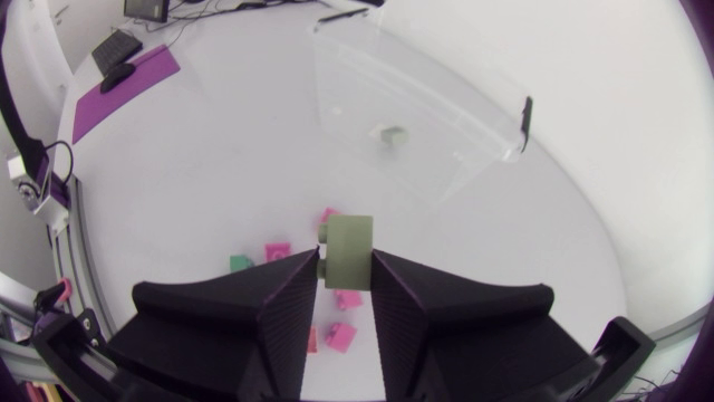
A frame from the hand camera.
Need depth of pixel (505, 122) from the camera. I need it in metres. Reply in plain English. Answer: Pixel (505, 122) has a depth from the camera of 0.297 m.
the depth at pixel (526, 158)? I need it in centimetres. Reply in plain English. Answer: The range from the camera to pixel (526, 158) is 46.3 cm.
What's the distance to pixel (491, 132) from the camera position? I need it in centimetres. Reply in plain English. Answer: The camera sees pixel (491, 132) at a depth of 20.4 cm.
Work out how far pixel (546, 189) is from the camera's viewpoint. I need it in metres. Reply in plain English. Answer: Pixel (546, 189) has a depth from the camera of 0.425 m.
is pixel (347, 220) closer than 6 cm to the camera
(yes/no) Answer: no
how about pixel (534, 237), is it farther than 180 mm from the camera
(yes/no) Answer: yes
